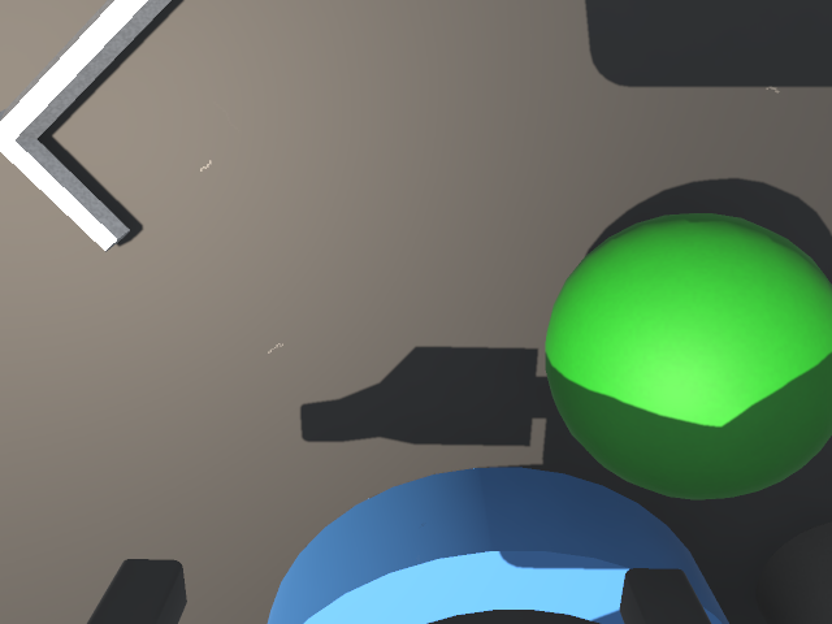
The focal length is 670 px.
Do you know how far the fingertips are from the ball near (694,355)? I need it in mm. Estimated at 51 millimetres.
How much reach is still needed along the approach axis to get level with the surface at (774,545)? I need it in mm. 41 millimetres or so.
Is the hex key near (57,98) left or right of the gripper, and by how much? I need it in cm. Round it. Approximately 5 centimetres to the left.
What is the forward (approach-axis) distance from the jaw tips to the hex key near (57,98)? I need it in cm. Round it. 3 centimetres along the approach axis.
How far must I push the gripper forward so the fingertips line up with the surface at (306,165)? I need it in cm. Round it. About 4 centimetres along the axis.
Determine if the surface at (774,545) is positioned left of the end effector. no
